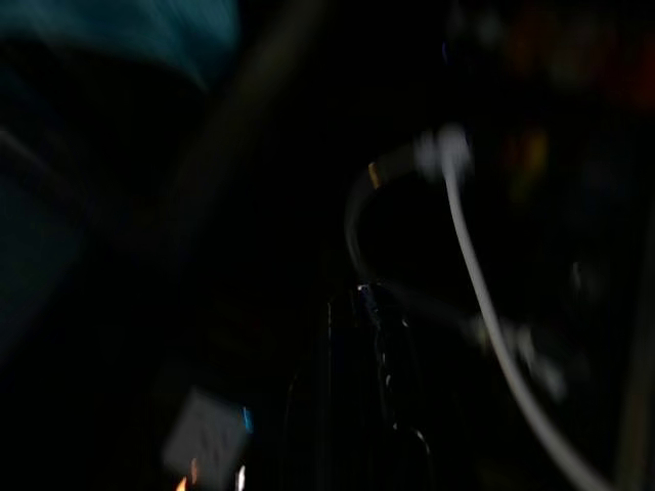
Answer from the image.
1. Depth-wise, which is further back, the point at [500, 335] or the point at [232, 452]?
the point at [232, 452]
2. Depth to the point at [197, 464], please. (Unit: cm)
46.3 centimeters
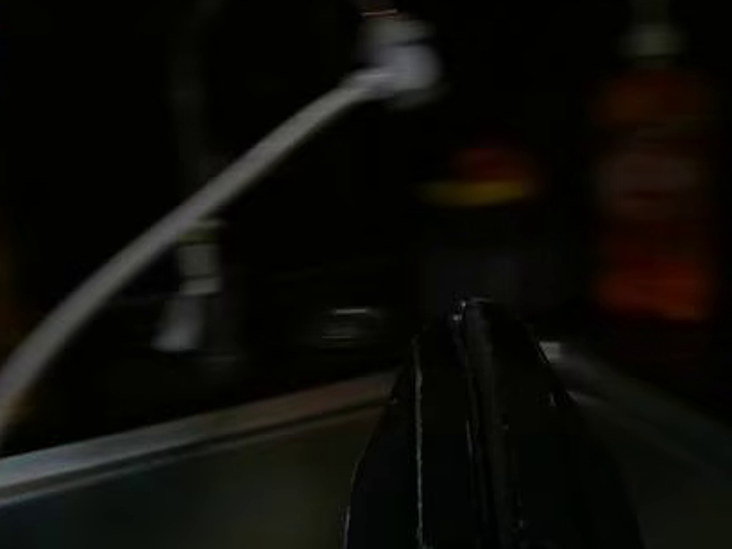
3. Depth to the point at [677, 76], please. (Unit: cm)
53.3 centimeters
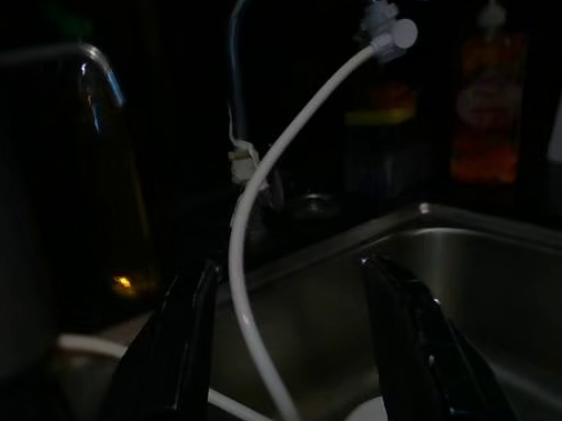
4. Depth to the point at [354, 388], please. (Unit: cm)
56.6 centimeters
